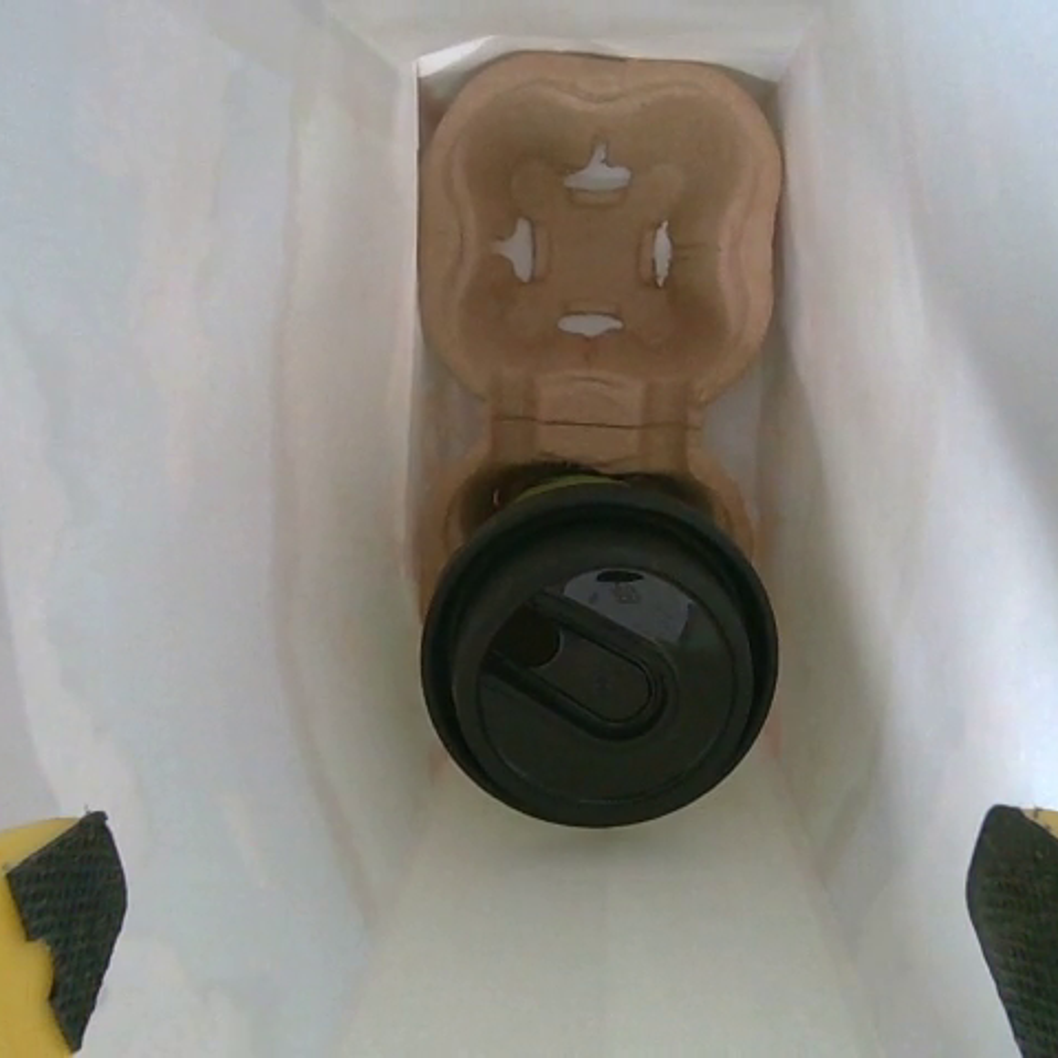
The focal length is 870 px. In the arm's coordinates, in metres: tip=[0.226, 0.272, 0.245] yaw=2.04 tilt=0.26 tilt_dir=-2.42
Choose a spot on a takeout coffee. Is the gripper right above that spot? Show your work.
Takeout coffee: at (600, 657)
Going straight down, the gripper lands at: (572, 587)
Gap right in the picture ≈ 0.007 m
Gap up in the picture ≈ -0.018 m
Picture right, in the arm's axes = (cos(yaw), sin(yaw)) = (cos(2.04), sin(2.04)) = (-0.452, 0.892)
Picture up, in the arm's axes = (-sin(yaw), cos(yaw)) = (-0.892, -0.452)
Move = gap right * picture right + gap up * picture up = 0.007 * (-0.452, 0.892) + (-0.018) * (-0.892, -0.452) = (0.013, 0.014) m
Target = tip + move = (0.226, 0.272) + (0.013, 0.014) = (0.239, 0.286) m
Length of the move = sqrt(0.013^2 + 0.014^2) = 0.019 m
Lined up (within 0.02 m)? 0.019 < 0.02, so yes
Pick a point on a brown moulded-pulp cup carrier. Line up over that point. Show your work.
Brown moulded-pulp cup carrier: at (596, 221)
Going straight down, the gripper lands at: (572, 587)
Gap right in the picture ≈ 0.006 m
Gap up in the picture ≈ 0.096 m
Picture right, in the arm's axes = (cos(yaw), sin(yaw)) = (cos(2.04), sin(2.04)) = (-0.452, 0.892)
Picture up, in the arm's axes = (-sin(yaw), cos(yaw)) = (-0.892, -0.452)
Move = gap right * picture right + gap up * picture up = 0.006 * (-0.452, 0.892) + 0.096 * (-0.892, -0.452) = (-0.088, -0.038) m
Target = tip + move = (0.226, 0.272) + (-0.088, -0.038) = (0.138, 0.234) m
Length of the move = sqrt((-0.088)^2 + (-0.038)^2) = 0.096 m
Lined up before moving (within 0.02 m)? 0.096 >= 0.02, so no
